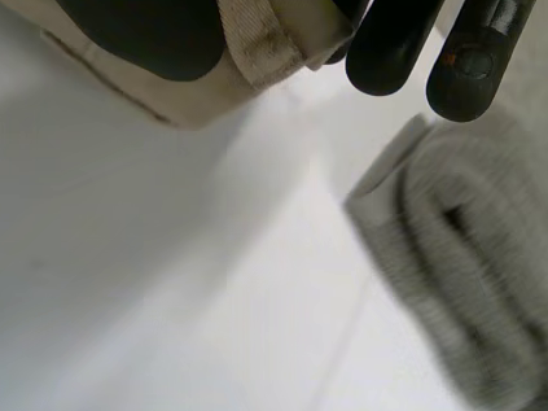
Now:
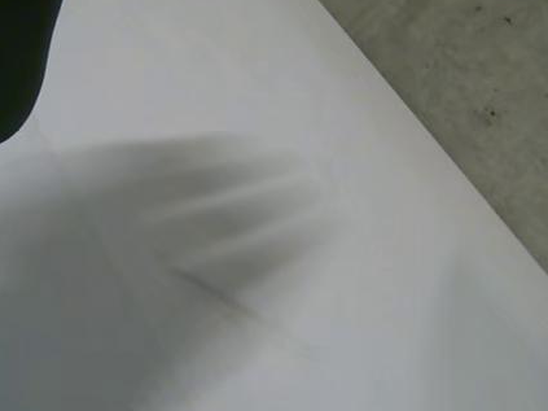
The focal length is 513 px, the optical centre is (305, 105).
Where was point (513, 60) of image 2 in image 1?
out of view
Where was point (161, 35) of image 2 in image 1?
out of view
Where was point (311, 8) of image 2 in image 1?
out of view
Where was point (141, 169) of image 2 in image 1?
out of view
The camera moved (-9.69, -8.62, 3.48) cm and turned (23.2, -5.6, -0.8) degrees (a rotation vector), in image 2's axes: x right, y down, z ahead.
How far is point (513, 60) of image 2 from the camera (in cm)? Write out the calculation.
In image 1: out of view, so can't triangulate
Depth ≈ 63.3 cm
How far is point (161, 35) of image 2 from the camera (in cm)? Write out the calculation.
In image 1: out of view, so can't triangulate
Depth ≈ 33.0 cm
